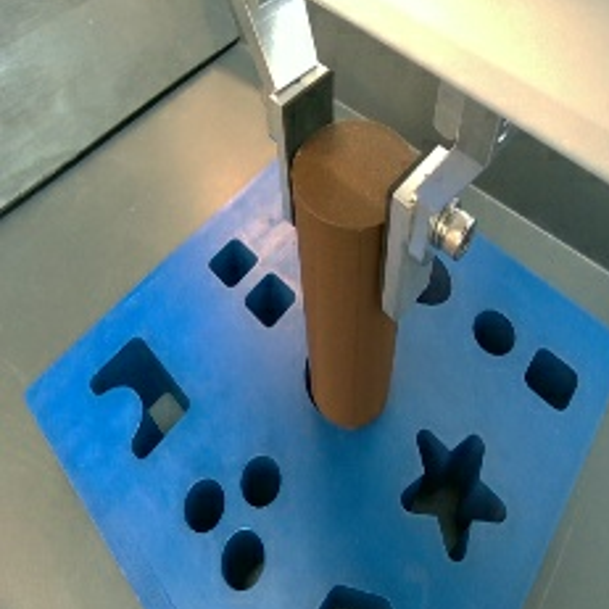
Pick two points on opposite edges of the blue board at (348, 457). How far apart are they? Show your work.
Actual size ≈ 24.9 cm
Edge pixels: (77, 345), (549, 540)
Size in pixels = √((549 − 77)² + (540 − 345)²) = 511 px
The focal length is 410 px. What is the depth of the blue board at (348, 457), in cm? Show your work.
Distance = focal length × actual size / size in pixels = 410 × 24.9 / 511 = 20.0 cm
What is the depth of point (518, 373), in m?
0.214
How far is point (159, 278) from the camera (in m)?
0.246
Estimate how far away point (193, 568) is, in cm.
17.5
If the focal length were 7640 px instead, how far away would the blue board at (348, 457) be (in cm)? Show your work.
Distance = focal length × actual size / size in pixels = 7640 × 24.9 / 511 = 372.3 cm
